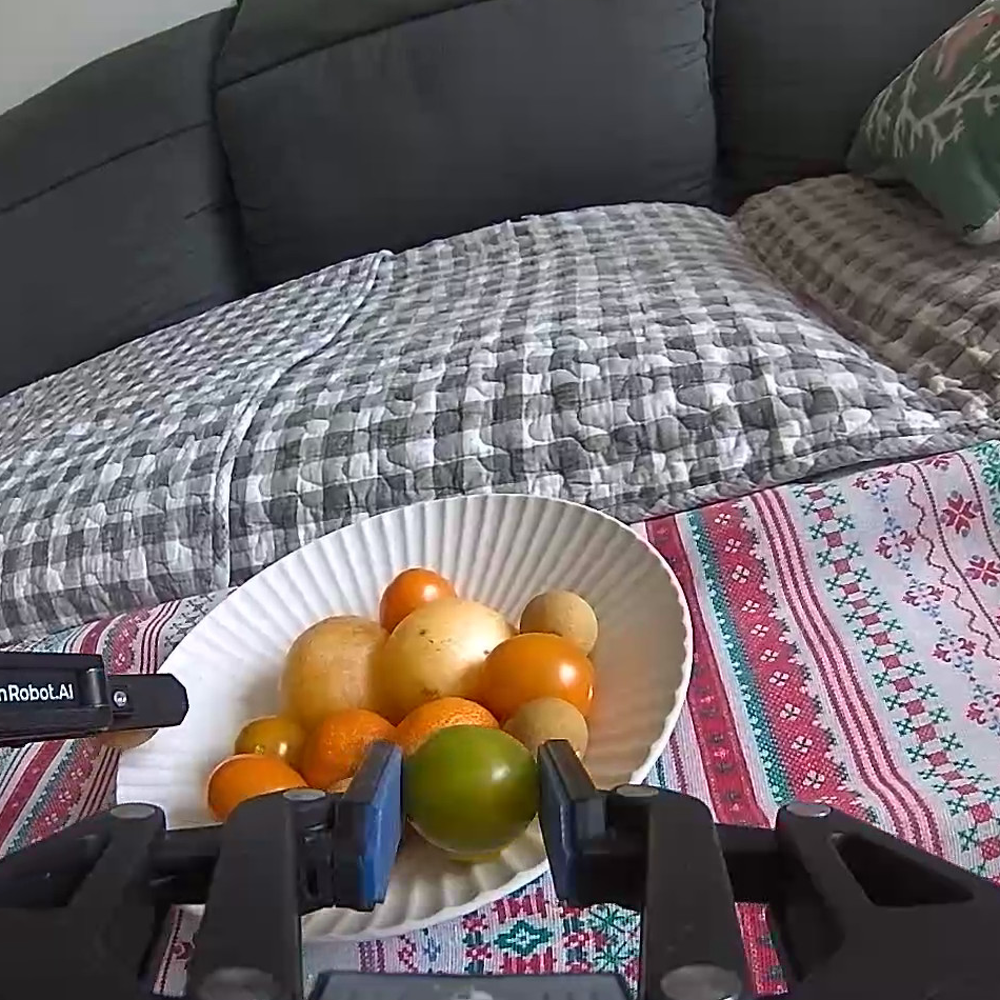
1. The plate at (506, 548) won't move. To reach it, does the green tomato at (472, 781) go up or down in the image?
up
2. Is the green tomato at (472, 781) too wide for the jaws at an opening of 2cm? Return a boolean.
true
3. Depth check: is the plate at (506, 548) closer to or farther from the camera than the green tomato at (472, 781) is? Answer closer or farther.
farther
